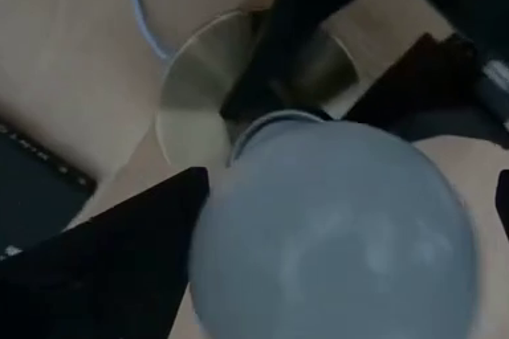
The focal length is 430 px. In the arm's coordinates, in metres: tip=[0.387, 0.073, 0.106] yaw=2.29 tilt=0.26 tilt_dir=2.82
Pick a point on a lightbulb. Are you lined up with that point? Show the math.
Lightbulb: at (332, 227)
Going straight down, the gripper lands at: (348, 183)
Offset right in the image ≈ -0.014 m
Offset up in the image ≈ 0.005 m (as if seen from straight overhead; perspective puts the point's pixel below the landing spot)
Image right, in the arm's axes = (cos(yaw), sin(yaw)) = (cos(2.29), sin(2.29)) = (-0.659, 0.752)
Image up, in the arm's axes = (-sin(yaw), cos(yaw)) = (-0.752, -0.659)
Move = offset right * image right + offset up * image up = -0.014 * (-0.659, 0.752) + 0.005 * (-0.752, -0.659) = (0.005, -0.014) m
Goal = tip + move = (0.387, 0.073) + (0.005, -0.014) = (0.392, 0.059) m
Length of the move = sqrt(0.005^2 + (-0.014)^2) = 0.015 m
Lined up (within 0.02 m)? 0.015 < 0.02, so yes
